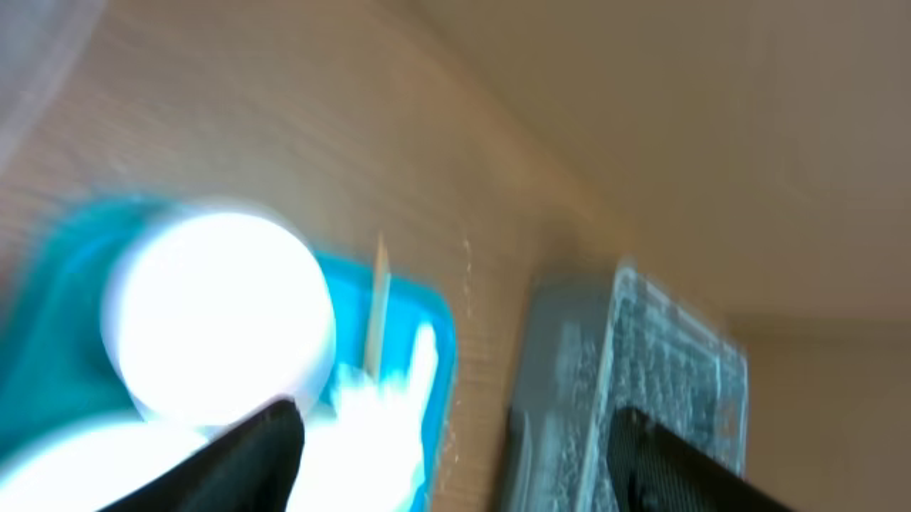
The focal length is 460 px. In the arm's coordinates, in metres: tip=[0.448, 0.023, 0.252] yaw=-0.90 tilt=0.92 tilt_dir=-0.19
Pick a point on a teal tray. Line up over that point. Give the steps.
Teal tray: pixel (61, 386)
Going straight down, the gripper lands at: (171, 341)
Error right in the image ~ -0.043 m
Error up in the image ~ -0.023 m
Image right, in the arm's axes = (cos(yaw), sin(yaw)) = (cos(-0.90), sin(-0.90)) = (0.622, -0.783)
Image up, in the arm's axes = (-sin(yaw), cos(yaw)) = (0.783, 0.622)
Move = error right * image right + error up * image up = -0.043 * (0.622, -0.783) + (-0.023) * (0.783, 0.622) = (-0.045, 0.019) m
New position = tip + move = (0.448, 0.023) + (-0.045, 0.019) = (0.403, 0.042) m
Length of the move = sqrt((-0.045)**2 + 0.019**2) = 0.049 m
Lined up already (within 0.02 m)? 0.049 >= 0.02, so no
